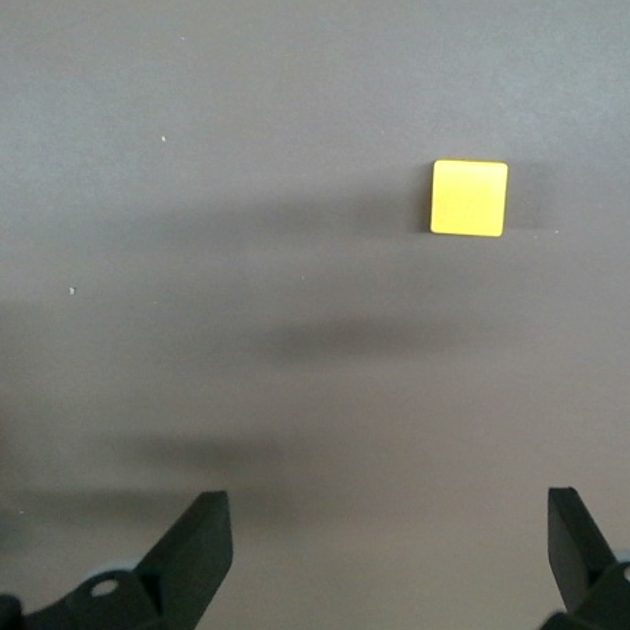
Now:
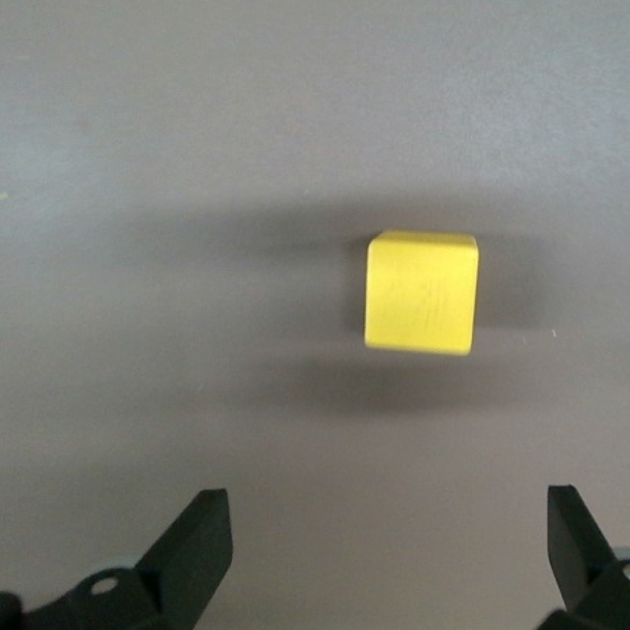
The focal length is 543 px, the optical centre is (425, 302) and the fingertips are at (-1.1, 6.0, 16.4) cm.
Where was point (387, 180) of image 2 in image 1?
[441, 123]
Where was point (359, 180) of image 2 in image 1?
[421, 123]
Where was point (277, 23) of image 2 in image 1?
[363, 11]
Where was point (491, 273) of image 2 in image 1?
[512, 188]
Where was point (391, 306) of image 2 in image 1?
[449, 207]
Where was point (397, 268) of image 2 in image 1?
[453, 180]
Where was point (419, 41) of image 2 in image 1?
[463, 23]
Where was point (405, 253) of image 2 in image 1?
[459, 170]
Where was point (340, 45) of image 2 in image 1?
[407, 27]
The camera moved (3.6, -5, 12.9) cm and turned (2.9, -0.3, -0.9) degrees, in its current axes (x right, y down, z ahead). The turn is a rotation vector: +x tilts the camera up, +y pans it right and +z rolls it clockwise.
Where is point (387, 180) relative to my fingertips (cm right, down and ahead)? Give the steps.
Same point in image 1: (441, 123)
Lens distortion: small
With the camera's turn undone = (441, 123) rotated by (-2.9, 0.3, 0.9) degrees = (446, 153)
Parallax in x = 446 − 387 = 59 px
Pixels from centre = 446 − 425 = 21 px
Depth = (focal length × move right − pixels from centre × move ahead) / parallax = (543 × 3.6 − 21 × 12.9) / 59 = (1954.8 − 270.9) / 59 = 1683.9 / 59 = 28.5 cm
Right of the camera = (x − centre x) × depth / focal length = (387 − 425) × 28.5 / 543 = -2.0 cm
Down from the camera = (y − centre y) × depth / focal length = (180 − 302) × 28.5 / 543 = -6.4 cm
Offset = (right, down, depth) − fingertips = (-2.0, -6.4, 28.5) − (-1.1, 6.0, 16.4) = (-0.9, -12.4, 12.1) cm
Would the fingertips close on that exact spot? no
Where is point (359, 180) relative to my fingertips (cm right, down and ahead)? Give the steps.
Same point in image 1: (421, 123)
Lens distortion: small
With the camera's turn undone = (421, 123) rotated by (-2.9, 0.3, 0.9) degrees = (426, 153)
Parallax in x = 426 − 359 = 67 px
Pixels from centre = 426 − 425 = 1 px
Depth = (focal length × move right − pixels from centre × move ahead) / parallax = (543 × 3.6 − 1 × 12.9) / 67 = (1954.8 − 12.9) / 67 = 1941.9 / 67 = 29.0 cm
Right of the camera = (x − centre x) × depth / focal length = (359 − 425) × 29.0 / 543 = -3.5 cm
Down from the camera = (y − centre y) × depth / focal length = (180 − 302) × 29.0 / 543 = -6.5 cm
Offset = (right, down, depth) − fingertips = (-3.5, -6.5, 29.0) − (-1.1, 6.0, 16.4) = (-2.4, -12.5, 12.6) cm
Would the fingertips close on that exact spot? no
